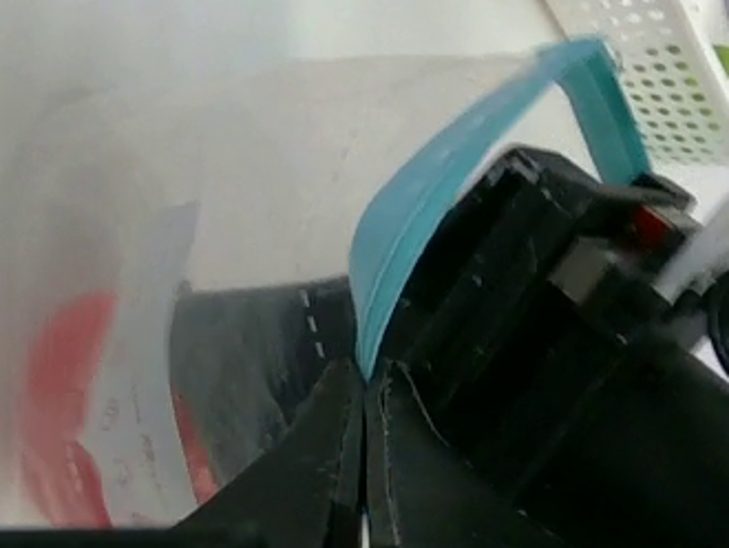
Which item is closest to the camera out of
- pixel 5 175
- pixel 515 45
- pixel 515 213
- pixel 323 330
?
pixel 515 213

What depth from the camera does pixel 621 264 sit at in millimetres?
150

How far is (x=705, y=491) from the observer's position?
0.15 m

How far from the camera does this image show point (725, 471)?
0.505ft

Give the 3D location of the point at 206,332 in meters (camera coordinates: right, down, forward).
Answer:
(-0.038, 0.014, 0.206)

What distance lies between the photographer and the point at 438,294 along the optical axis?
0.523 feet

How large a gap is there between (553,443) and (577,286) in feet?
0.09

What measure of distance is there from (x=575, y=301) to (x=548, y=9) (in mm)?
371

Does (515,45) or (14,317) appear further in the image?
(515,45)

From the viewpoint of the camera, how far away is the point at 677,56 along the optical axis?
44.5cm

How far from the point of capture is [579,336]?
5.98 inches

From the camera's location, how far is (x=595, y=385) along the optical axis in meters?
0.15

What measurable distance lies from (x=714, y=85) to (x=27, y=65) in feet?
1.10

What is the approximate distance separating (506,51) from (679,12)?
0.09 m

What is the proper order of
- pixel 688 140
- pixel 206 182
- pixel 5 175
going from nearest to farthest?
pixel 5 175 < pixel 206 182 < pixel 688 140

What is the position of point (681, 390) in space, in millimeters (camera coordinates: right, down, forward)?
(59, 21, 159)

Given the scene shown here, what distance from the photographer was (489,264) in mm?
152

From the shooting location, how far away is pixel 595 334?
150 mm

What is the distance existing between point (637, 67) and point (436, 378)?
0.37m

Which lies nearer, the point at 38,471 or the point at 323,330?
the point at 323,330

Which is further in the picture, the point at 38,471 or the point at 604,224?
the point at 38,471

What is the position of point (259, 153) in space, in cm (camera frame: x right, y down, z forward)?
(-3.9, -4.4, 31.8)

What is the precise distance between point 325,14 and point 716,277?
0.778 feet
